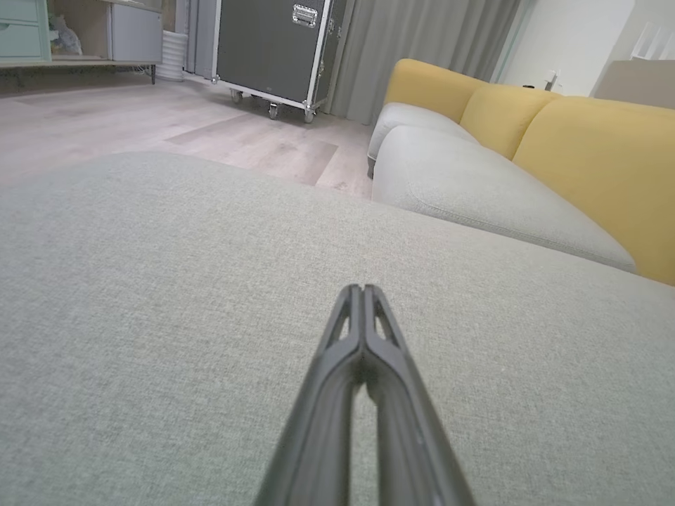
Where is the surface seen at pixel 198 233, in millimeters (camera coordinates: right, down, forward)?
(-112, -15, 286)

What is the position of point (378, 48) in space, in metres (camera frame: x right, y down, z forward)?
(0.385, -1.906, 3.234)

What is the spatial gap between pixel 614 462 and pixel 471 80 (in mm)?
2947

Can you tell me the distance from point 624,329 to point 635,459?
0.520 feet

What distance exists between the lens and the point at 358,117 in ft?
11.545

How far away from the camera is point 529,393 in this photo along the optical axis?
20.9 cm

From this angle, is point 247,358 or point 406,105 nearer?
point 247,358

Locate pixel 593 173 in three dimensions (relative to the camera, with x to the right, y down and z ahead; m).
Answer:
(0.784, -0.244, 0.997)

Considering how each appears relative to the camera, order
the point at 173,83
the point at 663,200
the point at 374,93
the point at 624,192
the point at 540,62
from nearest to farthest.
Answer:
the point at 663,200 → the point at 624,192 → the point at 540,62 → the point at 173,83 → the point at 374,93

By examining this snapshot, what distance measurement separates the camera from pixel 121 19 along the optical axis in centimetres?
211.4

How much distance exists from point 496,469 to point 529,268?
0.267 meters

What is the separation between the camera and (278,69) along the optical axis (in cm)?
242.5

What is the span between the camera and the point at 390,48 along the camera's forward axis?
3.222 m

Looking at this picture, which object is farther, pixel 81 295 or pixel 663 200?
pixel 663 200

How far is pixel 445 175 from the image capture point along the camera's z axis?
81.3cm

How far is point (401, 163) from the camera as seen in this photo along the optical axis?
3.140 ft

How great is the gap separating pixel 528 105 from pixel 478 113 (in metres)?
0.697

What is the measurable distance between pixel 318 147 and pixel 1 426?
2.178 meters

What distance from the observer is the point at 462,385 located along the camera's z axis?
0.203 meters

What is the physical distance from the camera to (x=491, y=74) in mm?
3221

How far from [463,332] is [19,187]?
38.1 centimetres

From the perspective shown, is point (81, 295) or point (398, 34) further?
point (398, 34)

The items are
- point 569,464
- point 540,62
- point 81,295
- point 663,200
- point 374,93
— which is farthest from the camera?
point 374,93
